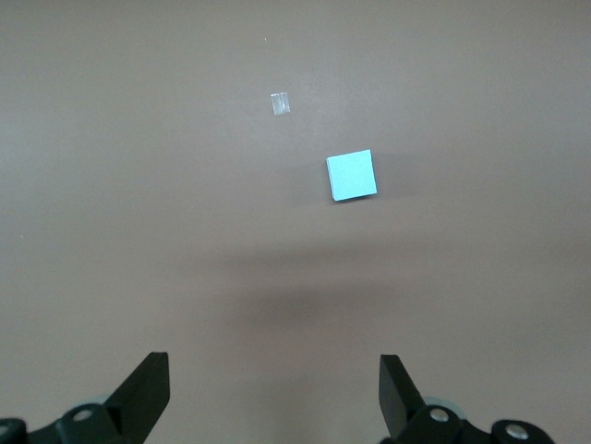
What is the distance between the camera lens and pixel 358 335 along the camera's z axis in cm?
58.5

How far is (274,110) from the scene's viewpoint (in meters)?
0.53

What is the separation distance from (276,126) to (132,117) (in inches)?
8.72

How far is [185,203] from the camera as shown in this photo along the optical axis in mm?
563

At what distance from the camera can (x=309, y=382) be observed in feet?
1.98

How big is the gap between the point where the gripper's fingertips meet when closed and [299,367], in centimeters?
47.0

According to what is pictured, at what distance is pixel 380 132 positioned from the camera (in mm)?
531

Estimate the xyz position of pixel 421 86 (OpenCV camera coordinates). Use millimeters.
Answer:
(179, -202, 517)

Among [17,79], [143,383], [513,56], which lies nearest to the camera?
[143,383]

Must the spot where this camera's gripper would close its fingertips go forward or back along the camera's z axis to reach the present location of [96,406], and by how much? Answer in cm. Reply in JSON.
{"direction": "back", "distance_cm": 5.5}

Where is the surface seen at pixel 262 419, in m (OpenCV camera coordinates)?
(-0.062, 0.337, 0.620)

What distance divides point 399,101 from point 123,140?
422mm

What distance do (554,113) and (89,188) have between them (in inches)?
28.11

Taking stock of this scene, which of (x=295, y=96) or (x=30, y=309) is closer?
(x=295, y=96)

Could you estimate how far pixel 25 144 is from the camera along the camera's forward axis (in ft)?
1.83

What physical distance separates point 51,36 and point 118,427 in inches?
24.66

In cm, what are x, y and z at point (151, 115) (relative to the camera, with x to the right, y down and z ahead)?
(-22.3, -16.8, 54.2)

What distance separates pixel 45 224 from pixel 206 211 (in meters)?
0.27

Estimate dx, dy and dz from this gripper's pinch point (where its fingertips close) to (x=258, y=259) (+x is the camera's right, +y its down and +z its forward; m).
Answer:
(-0.054, -0.009, 0.408)

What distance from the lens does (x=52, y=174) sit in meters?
0.56

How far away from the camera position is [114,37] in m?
0.53

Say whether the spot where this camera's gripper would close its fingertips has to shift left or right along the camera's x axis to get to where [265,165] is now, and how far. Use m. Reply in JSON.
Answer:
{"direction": "left", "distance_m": 0.040}

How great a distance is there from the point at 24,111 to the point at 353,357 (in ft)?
2.13

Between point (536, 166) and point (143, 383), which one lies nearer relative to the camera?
point (143, 383)

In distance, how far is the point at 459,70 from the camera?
511mm

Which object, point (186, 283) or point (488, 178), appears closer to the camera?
point (488, 178)

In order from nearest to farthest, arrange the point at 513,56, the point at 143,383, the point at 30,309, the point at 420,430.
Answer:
the point at 420,430 < the point at 143,383 < the point at 513,56 < the point at 30,309
